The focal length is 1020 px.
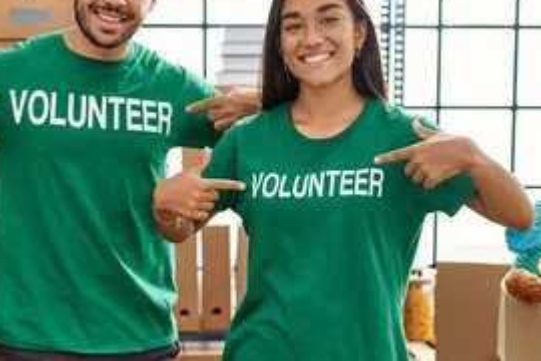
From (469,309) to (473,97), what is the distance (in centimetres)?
162

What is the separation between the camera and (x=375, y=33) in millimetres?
1699

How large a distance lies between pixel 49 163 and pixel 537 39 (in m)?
2.38

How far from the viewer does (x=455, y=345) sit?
2.27m

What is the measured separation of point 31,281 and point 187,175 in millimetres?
392

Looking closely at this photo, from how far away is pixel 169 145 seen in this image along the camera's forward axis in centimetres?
195

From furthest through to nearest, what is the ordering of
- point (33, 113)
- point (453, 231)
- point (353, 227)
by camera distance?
1. point (453, 231)
2. point (33, 113)
3. point (353, 227)

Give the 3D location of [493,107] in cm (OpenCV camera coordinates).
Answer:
(80, -26, 373)

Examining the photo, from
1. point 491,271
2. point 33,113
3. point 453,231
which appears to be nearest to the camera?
point 33,113

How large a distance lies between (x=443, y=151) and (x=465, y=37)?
223 cm

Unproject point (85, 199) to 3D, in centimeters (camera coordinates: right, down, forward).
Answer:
(-34, 3, 184)

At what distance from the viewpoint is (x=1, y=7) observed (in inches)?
111

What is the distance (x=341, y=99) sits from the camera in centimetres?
169

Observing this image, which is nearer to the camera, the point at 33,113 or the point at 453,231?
the point at 33,113

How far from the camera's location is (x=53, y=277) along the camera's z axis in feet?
6.02

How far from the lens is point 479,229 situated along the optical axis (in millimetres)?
3702

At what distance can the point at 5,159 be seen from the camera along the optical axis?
6.24ft

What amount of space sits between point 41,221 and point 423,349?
1290mm

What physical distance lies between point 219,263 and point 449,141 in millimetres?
1411

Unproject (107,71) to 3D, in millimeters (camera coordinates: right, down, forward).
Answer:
(-308, -205, 1914)

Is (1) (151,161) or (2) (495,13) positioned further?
(2) (495,13)

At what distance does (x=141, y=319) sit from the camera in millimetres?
1883
